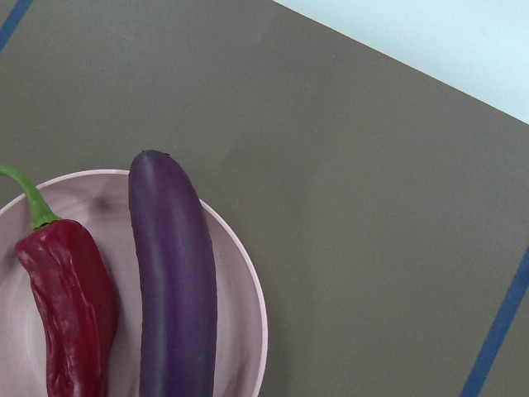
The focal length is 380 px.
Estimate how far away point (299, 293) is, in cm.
25.3
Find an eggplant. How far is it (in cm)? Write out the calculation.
Location: (169, 227)
Opposite edges: (139, 275), (214, 271)
Size in pixels = sqrt((214 - 139)^2 + (275 - 271)^2) = 75 px
True size: about 3.9 cm
Distance from the camera = focal length * true size / size in pixels = 380 * 3.9 / 75 = 19.8 cm
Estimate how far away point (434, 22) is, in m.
0.29
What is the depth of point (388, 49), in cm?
28.5
